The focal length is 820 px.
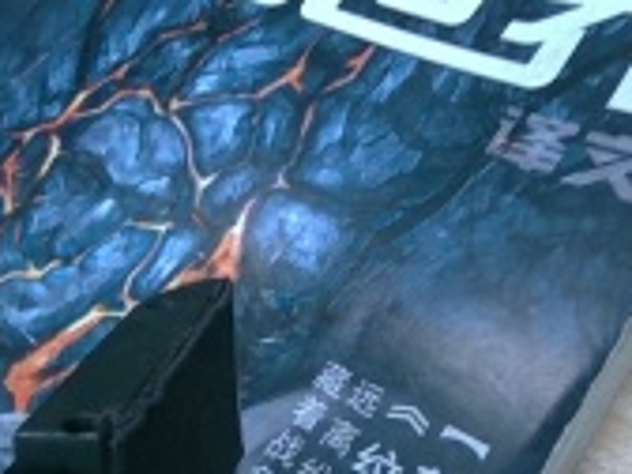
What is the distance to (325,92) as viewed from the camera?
0.152m

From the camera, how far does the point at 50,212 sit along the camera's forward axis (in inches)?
6.22

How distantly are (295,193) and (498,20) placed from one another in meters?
0.049

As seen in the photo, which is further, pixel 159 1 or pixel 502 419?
pixel 159 1

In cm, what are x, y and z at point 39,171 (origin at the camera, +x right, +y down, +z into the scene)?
(-5.2, -1.2, 16.5)

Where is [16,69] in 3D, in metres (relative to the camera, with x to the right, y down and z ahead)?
(-0.063, -0.035, 0.186)

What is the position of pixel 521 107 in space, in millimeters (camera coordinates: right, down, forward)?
(35, -22, 135)

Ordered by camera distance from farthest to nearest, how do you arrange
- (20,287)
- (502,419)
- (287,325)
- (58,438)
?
(20,287)
(287,325)
(502,419)
(58,438)

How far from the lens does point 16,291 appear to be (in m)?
0.150

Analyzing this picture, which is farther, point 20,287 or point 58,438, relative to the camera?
point 20,287

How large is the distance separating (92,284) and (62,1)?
0.263ft

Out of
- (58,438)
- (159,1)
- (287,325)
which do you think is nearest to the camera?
(58,438)

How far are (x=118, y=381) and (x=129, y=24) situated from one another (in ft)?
0.404

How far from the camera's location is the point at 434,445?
109 millimetres

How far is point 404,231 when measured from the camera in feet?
0.425

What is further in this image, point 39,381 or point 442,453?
point 39,381

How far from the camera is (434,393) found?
113mm

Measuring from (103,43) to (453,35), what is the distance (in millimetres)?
76

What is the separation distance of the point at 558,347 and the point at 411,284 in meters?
0.025

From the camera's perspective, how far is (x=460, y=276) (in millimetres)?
121

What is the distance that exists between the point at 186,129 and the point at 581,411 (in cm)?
9.1

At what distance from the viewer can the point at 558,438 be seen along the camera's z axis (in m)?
0.102

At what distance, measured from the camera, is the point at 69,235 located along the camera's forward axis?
0.153 m
